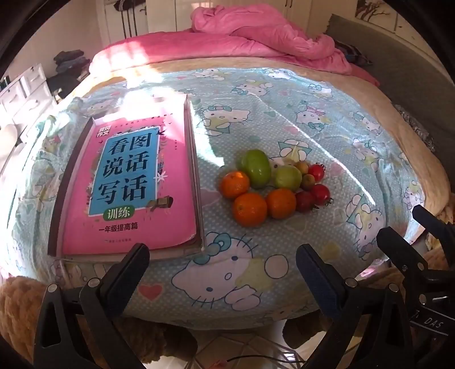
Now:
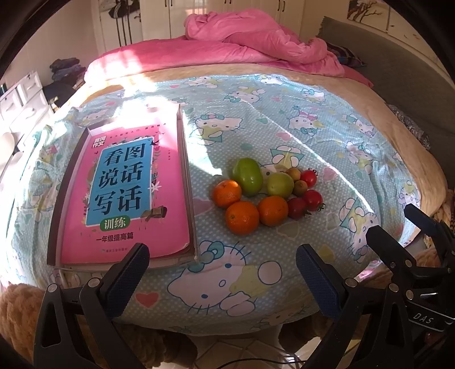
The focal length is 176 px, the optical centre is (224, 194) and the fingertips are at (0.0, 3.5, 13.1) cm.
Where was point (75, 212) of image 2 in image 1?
[77, 202]
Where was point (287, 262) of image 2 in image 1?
[294, 256]
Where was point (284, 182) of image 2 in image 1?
[292, 175]
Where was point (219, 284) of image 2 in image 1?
[225, 277]
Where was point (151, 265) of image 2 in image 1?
[156, 257]
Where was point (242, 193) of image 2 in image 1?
[250, 185]
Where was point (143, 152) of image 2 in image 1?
[149, 141]
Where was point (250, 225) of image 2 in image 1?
[258, 217]
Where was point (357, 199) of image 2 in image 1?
[364, 196]
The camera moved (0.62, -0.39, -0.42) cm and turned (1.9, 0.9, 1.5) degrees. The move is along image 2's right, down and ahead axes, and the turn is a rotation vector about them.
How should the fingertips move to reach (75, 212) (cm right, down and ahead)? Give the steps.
Match in image 1: (77, 202)
Lens distortion: too large to triangulate
Estimated depth ~ 20.2 cm
Right of the camera ~ -23.5 cm
Down from the camera ~ 2.9 cm
From the fingertips = (right, down, depth) - fingertips = (-23.5, 2.9, 20.2) - (0.0, 3.5, 13.1) = (-23.5, -0.6, 7.1) cm
Would the fingertips close on that exact spot? no
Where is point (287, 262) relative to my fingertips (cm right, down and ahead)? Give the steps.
Match in image 1: (294, 256)
Lens distortion: too large to triangulate
Estimated depth ~ 19.0 cm
Right of the camera ~ 7.7 cm
Down from the camera ~ 8.1 cm
From the fingertips = (right, down, depth) - fingertips = (7.7, 8.1, 19.0) - (0.0, 3.5, 13.1) = (7.7, 4.6, 5.9) cm
Would the fingertips close on that exact spot? no
